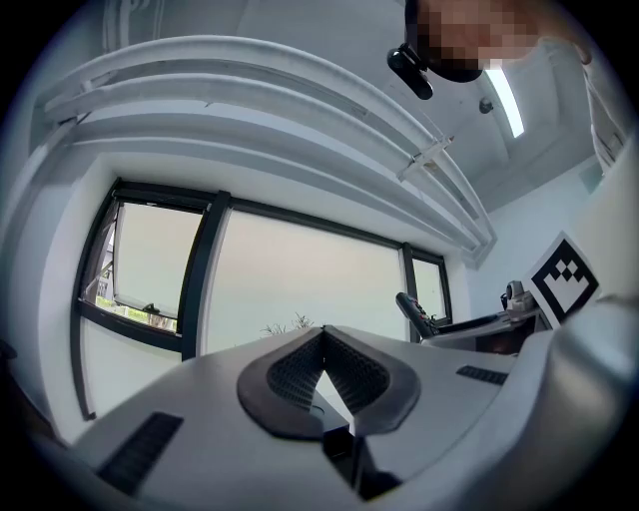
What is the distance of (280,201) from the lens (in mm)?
937

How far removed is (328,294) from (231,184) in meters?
0.937

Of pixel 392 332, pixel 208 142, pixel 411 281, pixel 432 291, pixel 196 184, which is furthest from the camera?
pixel 432 291

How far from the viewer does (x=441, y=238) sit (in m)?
1.378

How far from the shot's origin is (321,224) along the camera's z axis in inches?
43.52

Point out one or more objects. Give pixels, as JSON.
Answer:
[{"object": "remote", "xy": [412, 312]}]

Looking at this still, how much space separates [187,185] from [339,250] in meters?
1.170

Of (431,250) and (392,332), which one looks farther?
(431,250)

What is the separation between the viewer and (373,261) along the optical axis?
1.282m

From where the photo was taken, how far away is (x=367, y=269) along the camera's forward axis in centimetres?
122.3

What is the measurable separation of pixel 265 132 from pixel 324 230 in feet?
2.521

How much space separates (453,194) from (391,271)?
0.934 metres

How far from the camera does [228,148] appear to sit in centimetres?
65.7

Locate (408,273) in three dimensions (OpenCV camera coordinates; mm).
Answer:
(871, 189, 1355)

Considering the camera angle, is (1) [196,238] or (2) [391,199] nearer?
(1) [196,238]

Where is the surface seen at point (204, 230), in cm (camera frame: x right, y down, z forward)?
(-64.5, -13.8, 71.2)

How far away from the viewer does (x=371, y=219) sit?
1.089m

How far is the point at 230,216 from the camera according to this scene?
2.884 ft
